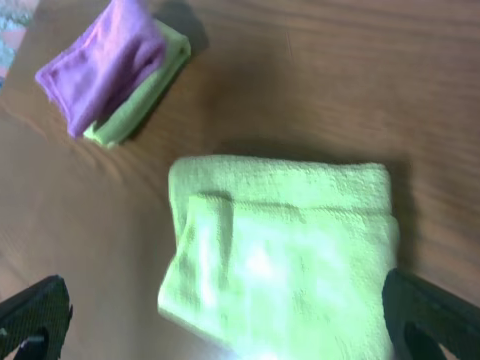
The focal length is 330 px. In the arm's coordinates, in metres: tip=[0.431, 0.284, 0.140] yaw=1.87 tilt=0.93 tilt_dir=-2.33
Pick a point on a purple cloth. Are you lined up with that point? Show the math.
Purple cloth: pixel (91, 78)
Spot straight below the gripper: (326, 296)
Offset right in the image: about -0.233 m
Offset up in the image: about 0.230 m
Image right, in the arm's axes = (cos(yaw), sin(yaw)) = (cos(1.87), sin(1.87)) = (-0.295, 0.956)
Image up, in the arm's axes = (-sin(yaw), cos(yaw)) = (-0.956, -0.295)
Move = offset right * image right + offset up * image up = -0.233 * (-0.295, 0.956) + 0.230 * (-0.956, -0.295) = (-0.151, -0.291) m
Goal = tip + move = (0.431, 0.284) + (-0.151, -0.291) = (0.280, -0.007) m
Distance to move = sqrt((-0.151)^2 + (-0.291)^2) = 0.328 m
Lined up (within 0.02 m)? 0.328 >= 0.02, so no
